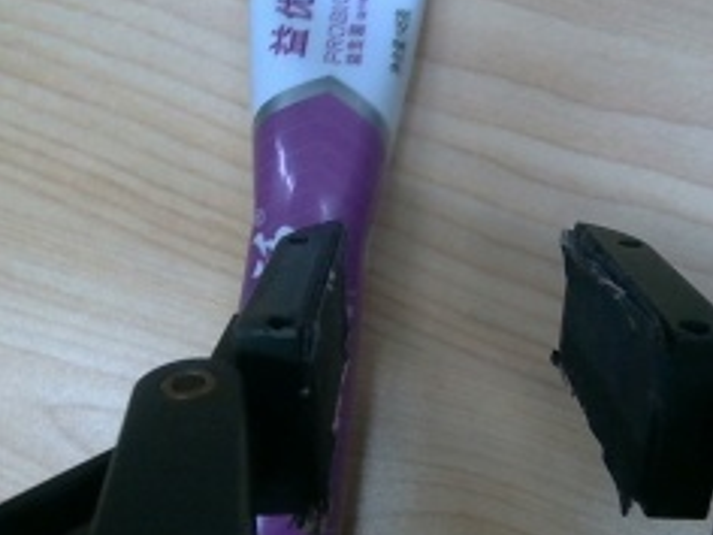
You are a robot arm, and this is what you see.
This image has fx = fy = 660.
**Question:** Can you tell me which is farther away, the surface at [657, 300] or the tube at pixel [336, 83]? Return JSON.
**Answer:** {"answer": "tube at pixel [336, 83]"}

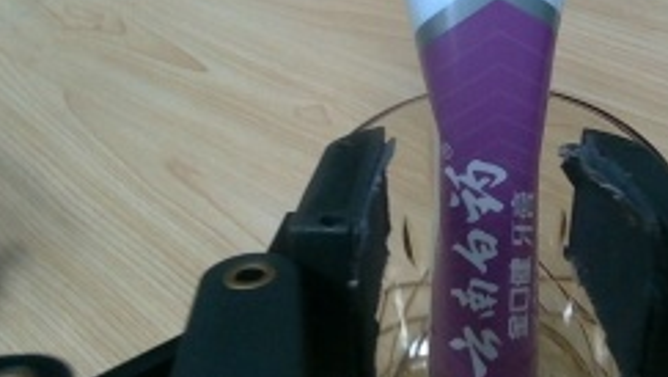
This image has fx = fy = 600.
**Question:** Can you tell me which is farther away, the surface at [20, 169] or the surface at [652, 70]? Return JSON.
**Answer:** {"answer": "surface at [20, 169]"}

